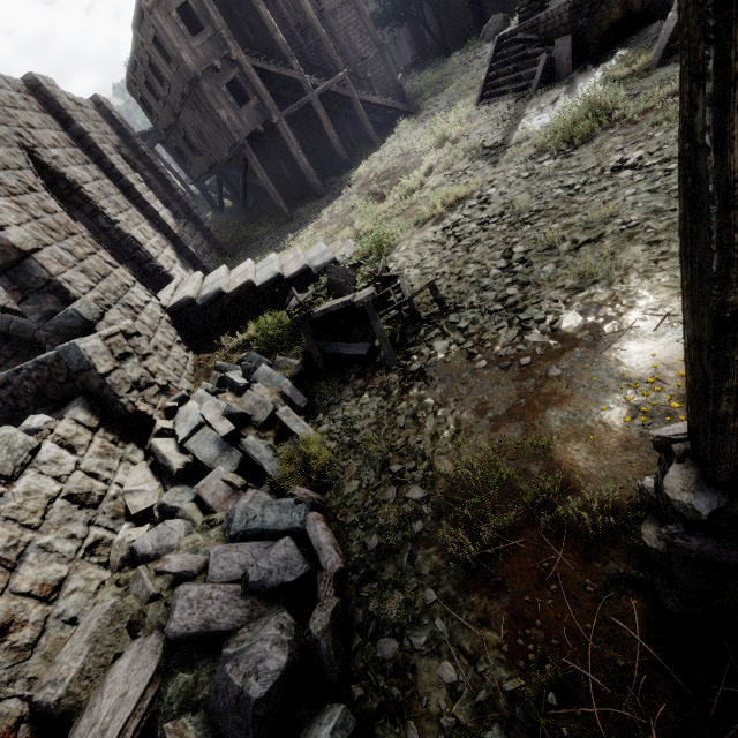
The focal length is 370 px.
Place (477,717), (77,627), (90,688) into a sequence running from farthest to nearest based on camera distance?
(77,627) > (90,688) > (477,717)

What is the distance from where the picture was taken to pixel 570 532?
9.52 ft

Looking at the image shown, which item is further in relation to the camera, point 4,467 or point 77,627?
point 4,467

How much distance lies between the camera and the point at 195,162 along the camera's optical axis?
22.1m

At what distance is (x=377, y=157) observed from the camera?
1869 cm

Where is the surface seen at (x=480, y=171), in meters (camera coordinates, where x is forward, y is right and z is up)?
(9.60, 2.90, 5.15)

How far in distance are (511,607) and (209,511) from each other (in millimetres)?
3850

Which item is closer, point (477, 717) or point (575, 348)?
point (477, 717)

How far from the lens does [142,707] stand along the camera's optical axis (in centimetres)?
282

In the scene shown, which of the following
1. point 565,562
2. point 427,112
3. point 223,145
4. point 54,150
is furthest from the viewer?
point 427,112

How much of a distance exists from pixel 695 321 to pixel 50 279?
868 centimetres

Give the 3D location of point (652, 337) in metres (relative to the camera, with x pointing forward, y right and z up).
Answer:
(3.71, 2.85, 0.32)

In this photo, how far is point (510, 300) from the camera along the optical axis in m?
5.19

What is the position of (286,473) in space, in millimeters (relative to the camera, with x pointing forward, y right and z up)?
(4816, -1076, -1362)

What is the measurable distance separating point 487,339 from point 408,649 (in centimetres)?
352

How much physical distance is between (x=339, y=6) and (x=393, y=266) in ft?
72.0

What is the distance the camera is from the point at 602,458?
3.16 m

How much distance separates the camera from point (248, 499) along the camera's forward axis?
14.6 feet

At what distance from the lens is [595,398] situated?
3.57 meters

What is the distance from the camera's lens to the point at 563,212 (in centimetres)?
617

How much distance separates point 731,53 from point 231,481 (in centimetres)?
542

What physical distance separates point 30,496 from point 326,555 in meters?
3.41

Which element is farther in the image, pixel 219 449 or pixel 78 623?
pixel 219 449
